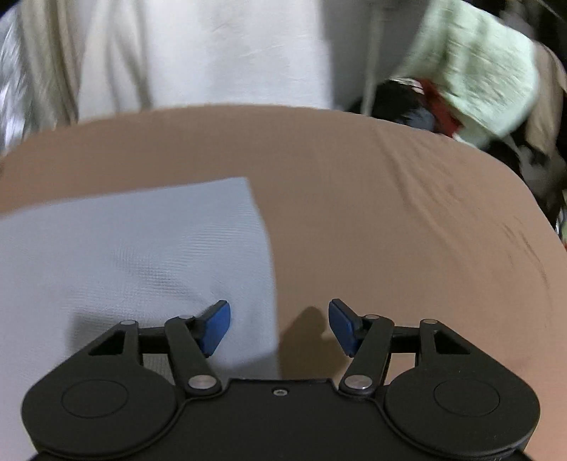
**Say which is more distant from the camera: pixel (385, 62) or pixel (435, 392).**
Pixel (385, 62).

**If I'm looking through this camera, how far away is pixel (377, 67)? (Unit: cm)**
About 62.9cm.

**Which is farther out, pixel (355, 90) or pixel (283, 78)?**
Pixel (355, 90).

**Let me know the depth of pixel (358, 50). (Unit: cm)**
About 59.6cm.

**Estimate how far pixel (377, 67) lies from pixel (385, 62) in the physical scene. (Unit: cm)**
About 3.3cm.

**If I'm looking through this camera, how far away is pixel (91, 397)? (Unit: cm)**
About 4.2cm.

